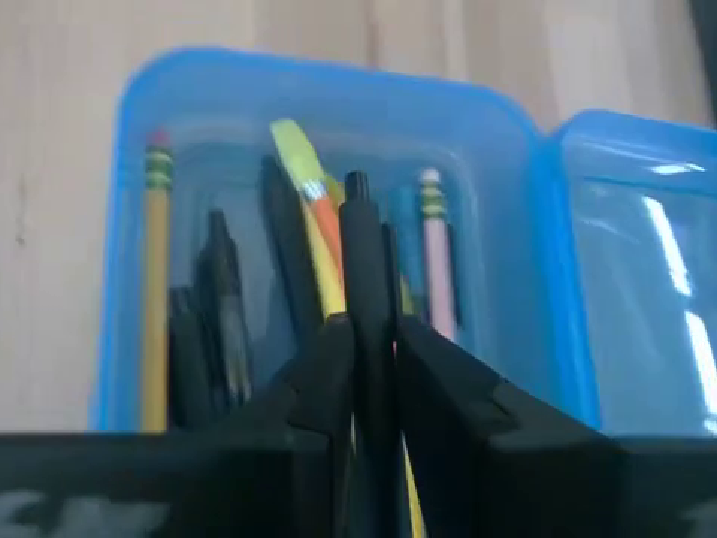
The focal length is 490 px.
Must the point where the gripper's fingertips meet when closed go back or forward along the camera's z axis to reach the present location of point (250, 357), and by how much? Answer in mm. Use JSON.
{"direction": "forward", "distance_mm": 48}

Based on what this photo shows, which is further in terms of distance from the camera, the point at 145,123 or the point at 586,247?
the point at 586,247

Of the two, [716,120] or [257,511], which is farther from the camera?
[716,120]

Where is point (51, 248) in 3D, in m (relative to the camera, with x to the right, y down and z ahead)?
(-0.098, -0.006, 0.147)

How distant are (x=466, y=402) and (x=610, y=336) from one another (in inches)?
6.84

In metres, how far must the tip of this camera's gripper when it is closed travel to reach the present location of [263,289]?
0.070

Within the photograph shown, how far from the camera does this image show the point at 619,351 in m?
0.216

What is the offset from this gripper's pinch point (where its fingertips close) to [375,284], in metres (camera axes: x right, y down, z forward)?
(0.001, -0.015, 0.000)

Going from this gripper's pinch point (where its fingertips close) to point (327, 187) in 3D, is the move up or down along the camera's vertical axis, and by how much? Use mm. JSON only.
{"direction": "up", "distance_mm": 47}

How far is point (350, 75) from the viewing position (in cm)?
15.8

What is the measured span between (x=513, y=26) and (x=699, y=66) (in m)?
0.119

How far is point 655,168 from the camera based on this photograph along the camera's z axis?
0.765 feet

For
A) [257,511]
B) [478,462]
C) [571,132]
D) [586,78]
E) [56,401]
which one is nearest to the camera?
[257,511]

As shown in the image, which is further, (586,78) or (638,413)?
(586,78)

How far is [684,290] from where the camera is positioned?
0.236 metres

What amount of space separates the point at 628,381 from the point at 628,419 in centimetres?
1.5

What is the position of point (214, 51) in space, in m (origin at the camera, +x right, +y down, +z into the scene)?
(-0.044, -0.066, 0.144)

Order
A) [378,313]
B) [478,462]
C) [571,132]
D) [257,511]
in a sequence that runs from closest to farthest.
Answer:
[257,511]
[478,462]
[378,313]
[571,132]

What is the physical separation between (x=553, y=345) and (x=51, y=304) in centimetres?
17.2

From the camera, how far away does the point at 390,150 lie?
188 mm

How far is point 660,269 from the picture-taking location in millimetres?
233

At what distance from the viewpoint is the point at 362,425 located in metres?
0.099

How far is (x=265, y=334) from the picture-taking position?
6.50 inches

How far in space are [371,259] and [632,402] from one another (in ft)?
0.536

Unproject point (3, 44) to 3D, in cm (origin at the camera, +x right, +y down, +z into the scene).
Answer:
(-11.9, -7.6, 15.3)

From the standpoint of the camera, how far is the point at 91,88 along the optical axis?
0.527 feet
